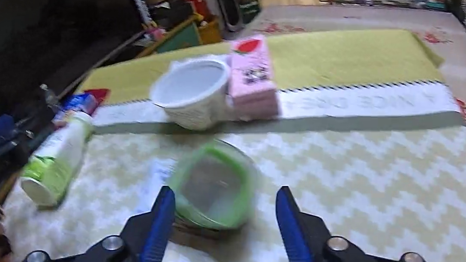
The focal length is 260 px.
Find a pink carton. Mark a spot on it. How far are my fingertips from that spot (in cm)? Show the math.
Where the fingertips would meet: at (226, 201), depth ≈ 12.9 cm
Pink carton: at (251, 86), depth ≈ 27.3 cm
Forward = object depth − fingertip depth = 27.3 − 12.9 = 14.4 cm
Right of the fingertips ≈ 2.8 cm
Down from the fingertips ≈ -8.0 cm
Straight-line distance = √(forward² + right² + down²) = √(14.4² + 2.8² + (-8.0)²) = 16.7 cm
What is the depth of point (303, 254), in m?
0.074
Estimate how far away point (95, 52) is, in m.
1.668
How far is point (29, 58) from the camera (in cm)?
125.6
